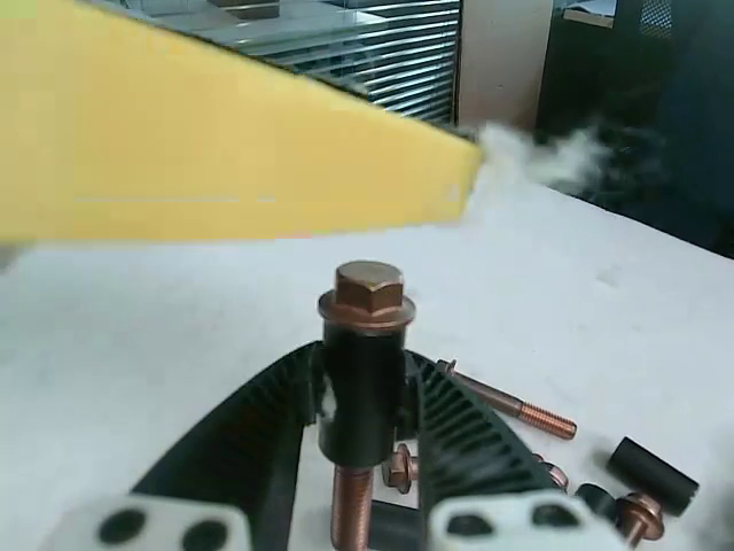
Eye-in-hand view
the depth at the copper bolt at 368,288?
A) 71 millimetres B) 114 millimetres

B

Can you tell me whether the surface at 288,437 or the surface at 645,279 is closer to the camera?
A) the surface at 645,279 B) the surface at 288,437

B

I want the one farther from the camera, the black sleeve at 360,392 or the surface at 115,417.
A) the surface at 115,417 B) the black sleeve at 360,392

A

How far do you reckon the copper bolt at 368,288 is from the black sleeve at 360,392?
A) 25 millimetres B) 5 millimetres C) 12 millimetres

A

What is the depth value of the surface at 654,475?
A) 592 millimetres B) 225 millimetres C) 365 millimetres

B

